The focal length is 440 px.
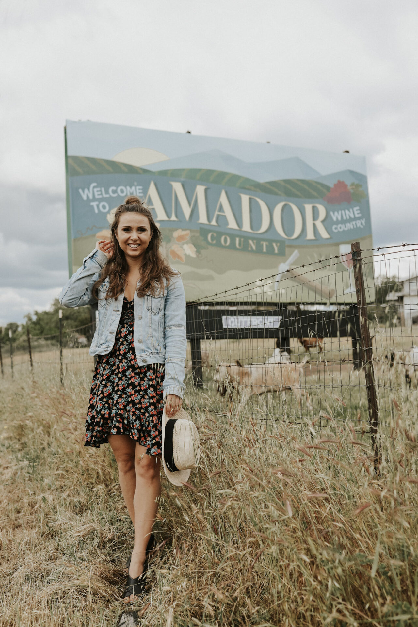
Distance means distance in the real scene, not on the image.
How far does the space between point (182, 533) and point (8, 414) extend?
4.20m

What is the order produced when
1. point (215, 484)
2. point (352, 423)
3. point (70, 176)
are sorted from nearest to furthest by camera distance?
point (352, 423) → point (215, 484) → point (70, 176)

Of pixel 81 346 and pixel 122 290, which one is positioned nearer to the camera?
pixel 122 290

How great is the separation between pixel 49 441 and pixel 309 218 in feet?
21.6

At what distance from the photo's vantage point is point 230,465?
2350mm

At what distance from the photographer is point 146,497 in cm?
225

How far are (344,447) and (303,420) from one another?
92 cm

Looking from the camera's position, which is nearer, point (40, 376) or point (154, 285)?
point (154, 285)

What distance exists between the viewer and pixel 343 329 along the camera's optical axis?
8516 mm

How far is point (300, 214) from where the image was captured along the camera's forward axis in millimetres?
8750

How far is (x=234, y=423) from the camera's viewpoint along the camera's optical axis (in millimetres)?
2541

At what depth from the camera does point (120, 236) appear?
243cm

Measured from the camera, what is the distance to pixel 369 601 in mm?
1301

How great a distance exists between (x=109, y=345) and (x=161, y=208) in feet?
18.2

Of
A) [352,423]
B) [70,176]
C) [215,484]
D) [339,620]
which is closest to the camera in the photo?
[339,620]

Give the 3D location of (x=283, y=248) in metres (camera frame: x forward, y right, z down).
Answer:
(8.44, 1.45, -1.27)

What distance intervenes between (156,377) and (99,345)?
0.37 metres

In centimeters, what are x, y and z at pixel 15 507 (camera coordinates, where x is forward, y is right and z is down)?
(321, -143, 144)

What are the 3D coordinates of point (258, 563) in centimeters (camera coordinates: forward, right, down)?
(163, 18, 94)

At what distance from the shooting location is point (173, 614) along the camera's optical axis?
1.71 m

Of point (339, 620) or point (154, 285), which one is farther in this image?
point (154, 285)

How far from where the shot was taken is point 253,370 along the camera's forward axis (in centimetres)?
566

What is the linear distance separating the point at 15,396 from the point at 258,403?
4.72 m
